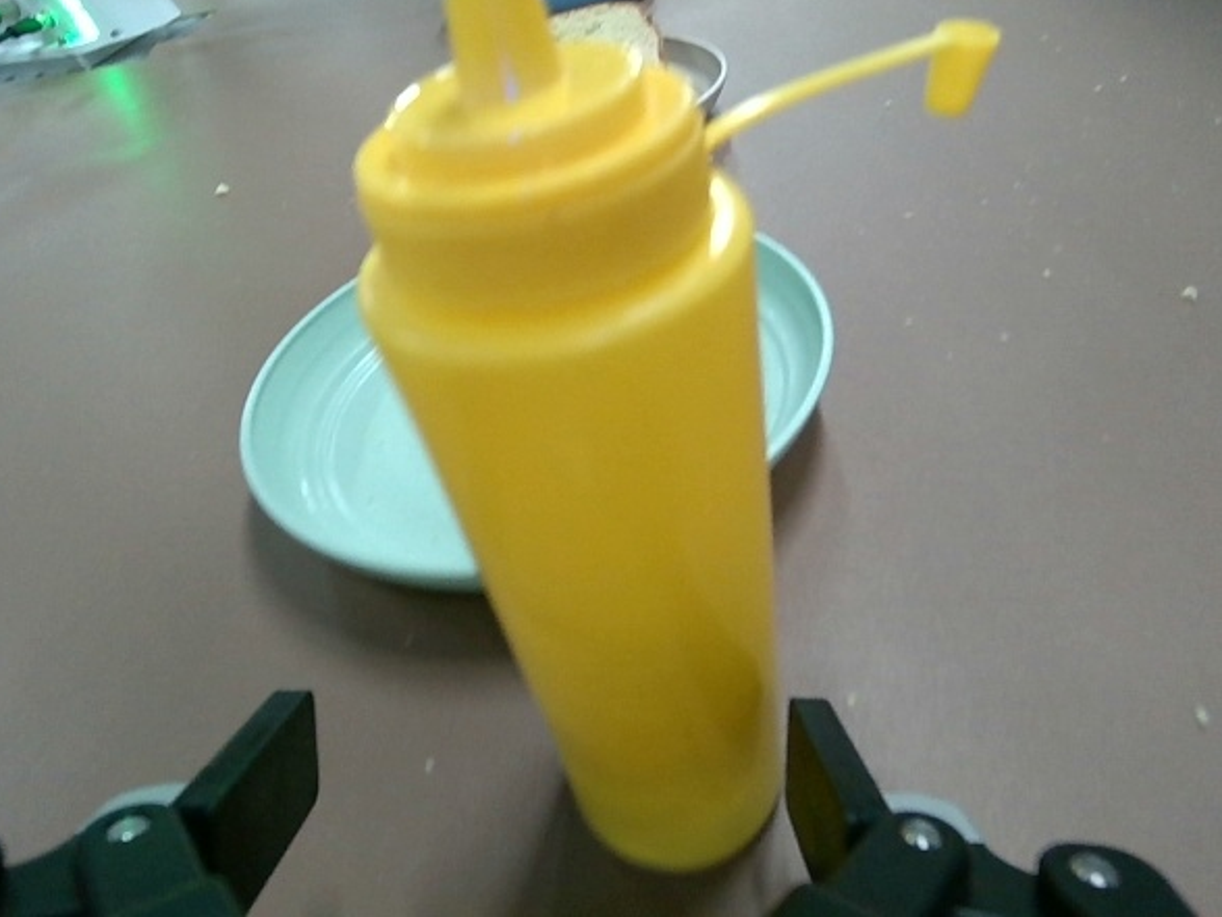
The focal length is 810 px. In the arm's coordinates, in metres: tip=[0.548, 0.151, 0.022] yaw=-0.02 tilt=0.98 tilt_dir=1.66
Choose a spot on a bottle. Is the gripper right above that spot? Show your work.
Bottle: pixel (558, 281)
Going straight down, the gripper lands at: (585, 780)
Error right in the picture ≈ 0.023 m (measured parallel to the ground, though from here the point appears left of the landing spot)
Error up in the picture ≈ -0.020 m (measured parallel to the ground, though from here the point appears above the landing spot)
Picture right, in the arm's axes = (cos(yaw), sin(yaw)) = (cos(-0.02), sin(-0.02)) = (1.000, -0.020)
Picture up, in the arm's axes = (-sin(yaw), cos(yaw)) = (0.020, 1.000)
Move = error right * picture right + error up * picture up = 0.023 * (1.000, -0.020) + (-0.020) * (0.020, 1.000) = (0.023, -0.020) m
Goal = tip + move = (0.548, 0.151) + (0.023, -0.020) = (0.571, 0.131) m
Distance to move = sqrt(0.023^2 + (-0.020)^2) = 0.030 m
Lined up (within 0.02 m)? 0.030 >= 0.02, so no
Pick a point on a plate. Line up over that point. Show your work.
Plate: pixel (337, 464)
Going straight down, the gripper lands at: (585, 780)
Error right in the picture ≈ -0.082 m
Error up in the picture ≈ 0.105 m
Picture right, in the arm's axes = (cos(yaw), sin(yaw)) = (cos(-0.02), sin(-0.02)) = (1.000, -0.020)
Picture up, in the arm's axes = (-sin(yaw), cos(yaw)) = (0.020, 1.000)
Move = error right * picture right + error up * picture up = -0.082 * (1.000, -0.020) + 0.105 * (0.020, 1.000) = (-0.080, 0.107) m
Goal = tip + move = (0.548, 0.151) + (-0.080, 0.107) = (0.468, 0.258) m
Distance to move = sqrt((-0.080)^2 + 0.107^2) = 0.134 m
Lined up to begin with (within 0.02 m)? 0.134 >= 0.02, so no
